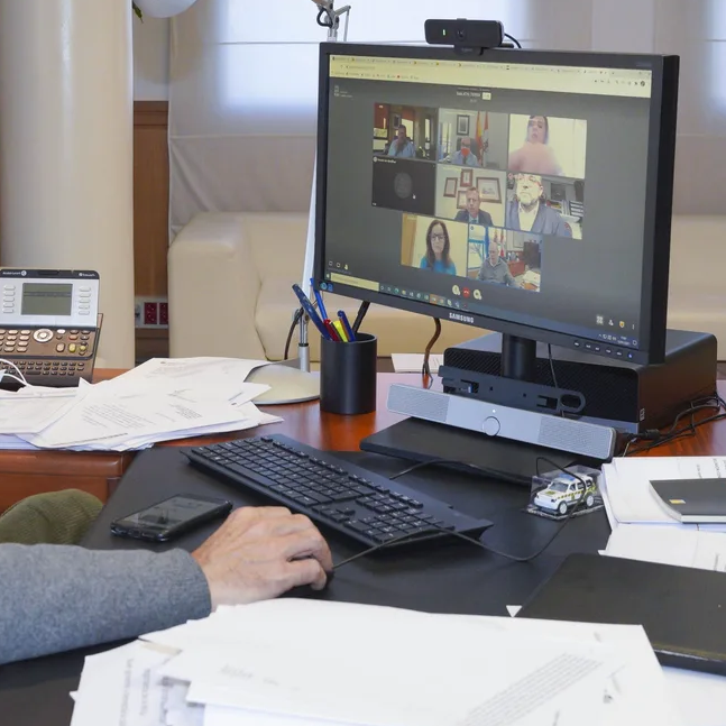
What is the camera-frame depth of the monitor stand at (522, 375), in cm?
196.8
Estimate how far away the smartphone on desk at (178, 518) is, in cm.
158.1
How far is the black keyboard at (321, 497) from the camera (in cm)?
164.6
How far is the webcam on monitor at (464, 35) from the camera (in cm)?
192.2
